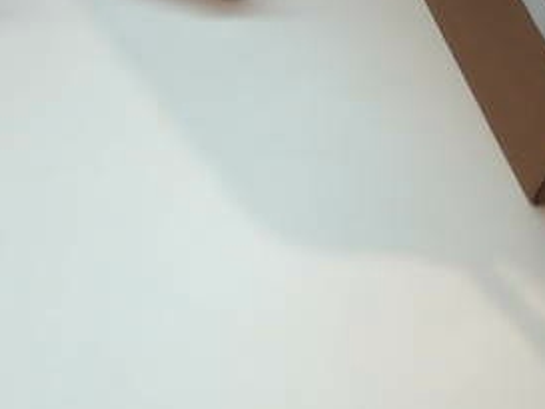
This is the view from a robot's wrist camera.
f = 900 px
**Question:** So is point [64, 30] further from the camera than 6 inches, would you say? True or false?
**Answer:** True.

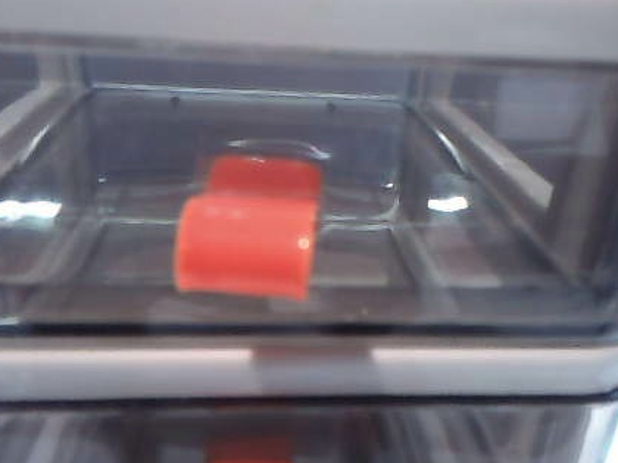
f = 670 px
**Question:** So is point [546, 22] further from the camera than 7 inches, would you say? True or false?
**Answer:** False.

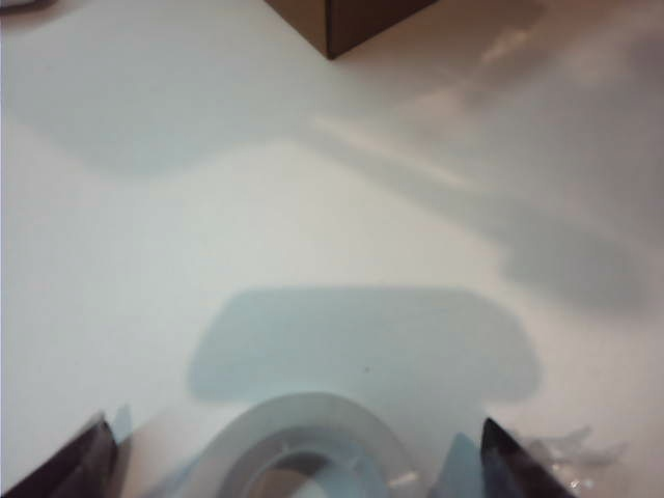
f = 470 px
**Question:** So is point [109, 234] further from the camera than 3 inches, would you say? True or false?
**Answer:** True.

